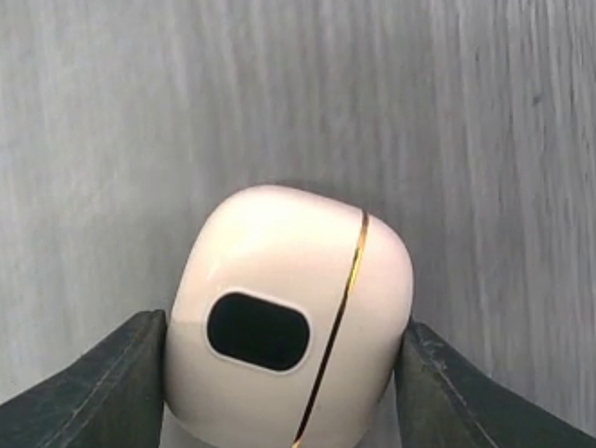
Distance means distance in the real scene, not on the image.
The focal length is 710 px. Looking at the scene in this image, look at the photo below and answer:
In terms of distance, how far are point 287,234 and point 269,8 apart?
57 millimetres

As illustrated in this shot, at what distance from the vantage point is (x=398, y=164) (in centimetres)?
16.1

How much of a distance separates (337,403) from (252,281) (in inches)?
1.11

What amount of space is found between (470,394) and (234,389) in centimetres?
4.8

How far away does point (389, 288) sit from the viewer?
0.13m

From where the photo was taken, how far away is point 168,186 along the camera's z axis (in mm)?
157

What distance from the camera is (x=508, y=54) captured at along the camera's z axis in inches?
6.37

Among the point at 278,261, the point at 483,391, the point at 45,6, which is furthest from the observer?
the point at 45,6

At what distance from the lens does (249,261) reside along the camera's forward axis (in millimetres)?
127

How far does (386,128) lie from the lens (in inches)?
6.31

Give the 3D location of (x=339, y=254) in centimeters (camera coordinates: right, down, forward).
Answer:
(0.7, 0.6, 12.8)

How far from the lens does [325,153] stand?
15.9 cm

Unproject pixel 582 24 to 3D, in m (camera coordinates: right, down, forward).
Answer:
(0.065, -0.046, 0.163)

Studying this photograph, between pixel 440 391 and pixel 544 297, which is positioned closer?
pixel 440 391

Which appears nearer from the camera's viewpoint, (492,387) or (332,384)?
(492,387)

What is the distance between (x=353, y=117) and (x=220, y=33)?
0.114 ft

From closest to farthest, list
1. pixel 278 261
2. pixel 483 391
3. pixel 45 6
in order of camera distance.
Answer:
1. pixel 483 391
2. pixel 278 261
3. pixel 45 6

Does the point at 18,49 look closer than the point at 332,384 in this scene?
No

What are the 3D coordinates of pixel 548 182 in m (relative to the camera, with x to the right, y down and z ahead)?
(0.058, -0.010, 0.165)

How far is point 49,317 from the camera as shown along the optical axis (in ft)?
0.51

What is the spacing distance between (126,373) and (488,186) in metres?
0.09

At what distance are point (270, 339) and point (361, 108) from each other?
0.196ft

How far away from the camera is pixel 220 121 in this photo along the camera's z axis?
0.515ft
